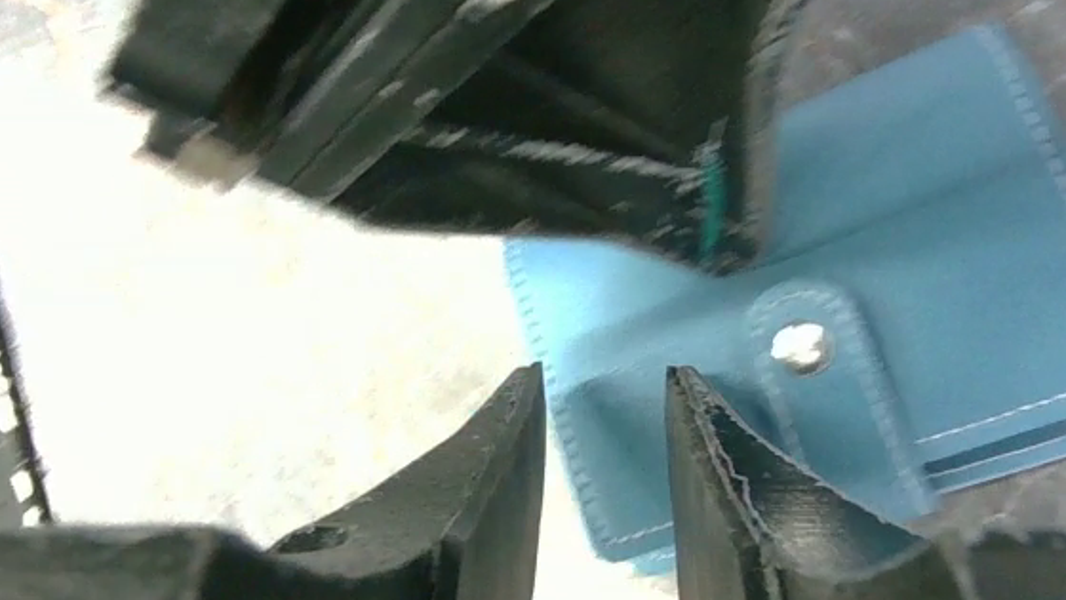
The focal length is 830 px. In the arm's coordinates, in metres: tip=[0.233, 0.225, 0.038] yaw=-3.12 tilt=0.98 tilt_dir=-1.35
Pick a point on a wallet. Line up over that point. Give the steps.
Wallet: at (933, 349)
Where the gripper would land: (617, 380)
Gap right in the image ≈ 0.057 m
Gap up in the image ≈ 0.007 m
Image right, in the arm's axes = (cos(yaw), sin(yaw)) = (cos(-3.12), sin(-3.12)) = (-1.000, -0.022)
Image up, in the arm's axes = (-sin(yaw), cos(yaw)) = (0.022, -1.000)
Move = gap right × image right + gap up × image up = 0.057 × (-1.000, -0.022) + 0.007 × (0.022, -1.000) = (-0.057, -0.008) m
New position = tip + move = (0.233, 0.225) + (-0.057, -0.008) = (0.176, 0.217) m
Distance to move = √((-0.057)² + (-0.008)²) = 0.058 m
Lined up already (within 0.02 m)? 0.058 ≥ 0.02, so no
